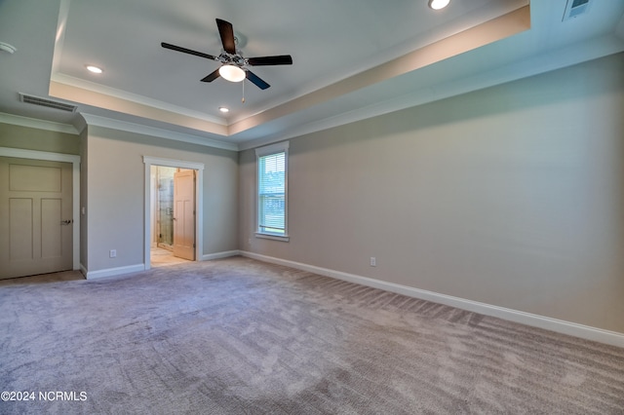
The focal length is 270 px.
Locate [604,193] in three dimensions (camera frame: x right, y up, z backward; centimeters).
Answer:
(262, 13, -241)

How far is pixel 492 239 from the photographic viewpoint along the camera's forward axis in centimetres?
297

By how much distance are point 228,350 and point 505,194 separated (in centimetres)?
316

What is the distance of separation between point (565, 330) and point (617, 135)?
1829 mm

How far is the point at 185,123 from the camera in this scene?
16.1ft

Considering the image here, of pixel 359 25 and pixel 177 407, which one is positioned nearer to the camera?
pixel 177 407

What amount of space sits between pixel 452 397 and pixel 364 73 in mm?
3305

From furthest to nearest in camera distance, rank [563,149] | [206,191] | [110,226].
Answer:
[206,191], [110,226], [563,149]

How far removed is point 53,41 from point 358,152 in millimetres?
3588

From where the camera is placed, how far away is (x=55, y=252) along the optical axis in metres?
4.83

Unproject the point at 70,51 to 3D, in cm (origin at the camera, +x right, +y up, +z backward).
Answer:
(-272, 176, -303)

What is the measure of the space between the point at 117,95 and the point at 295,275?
157 inches

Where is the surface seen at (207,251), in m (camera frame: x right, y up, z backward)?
(-2.30, -0.98, -5.91)

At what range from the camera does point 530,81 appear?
108 inches

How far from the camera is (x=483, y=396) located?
1.72 m

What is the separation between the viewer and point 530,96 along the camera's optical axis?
275cm

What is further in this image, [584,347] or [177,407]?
[584,347]

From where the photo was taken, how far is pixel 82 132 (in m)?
4.78

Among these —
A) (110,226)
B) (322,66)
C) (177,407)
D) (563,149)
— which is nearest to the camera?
(177,407)

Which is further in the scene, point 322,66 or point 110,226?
point 110,226

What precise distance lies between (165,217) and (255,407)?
7.29 metres

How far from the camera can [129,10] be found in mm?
2418

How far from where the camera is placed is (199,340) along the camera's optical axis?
2426 millimetres
